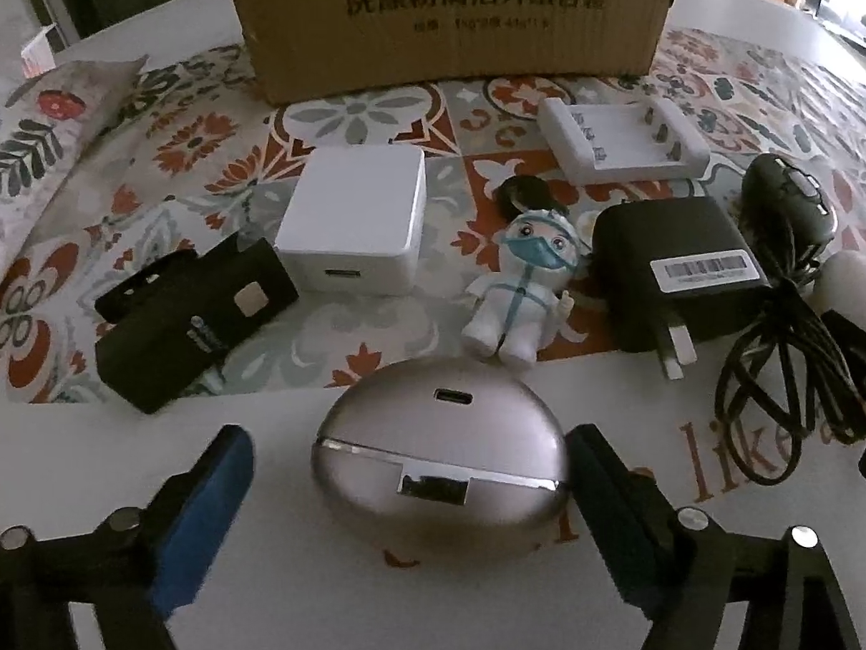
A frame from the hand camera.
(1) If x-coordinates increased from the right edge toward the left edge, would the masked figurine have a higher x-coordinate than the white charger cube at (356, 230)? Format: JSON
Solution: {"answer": "no"}
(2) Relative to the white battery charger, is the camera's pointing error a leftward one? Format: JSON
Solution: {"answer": "yes"}
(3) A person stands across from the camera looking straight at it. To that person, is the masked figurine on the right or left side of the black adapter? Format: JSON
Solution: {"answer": "right"}
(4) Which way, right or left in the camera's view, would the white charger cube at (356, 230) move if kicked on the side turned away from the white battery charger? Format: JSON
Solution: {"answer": "right"}
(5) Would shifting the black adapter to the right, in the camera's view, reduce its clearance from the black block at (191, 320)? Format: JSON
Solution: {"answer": "no"}
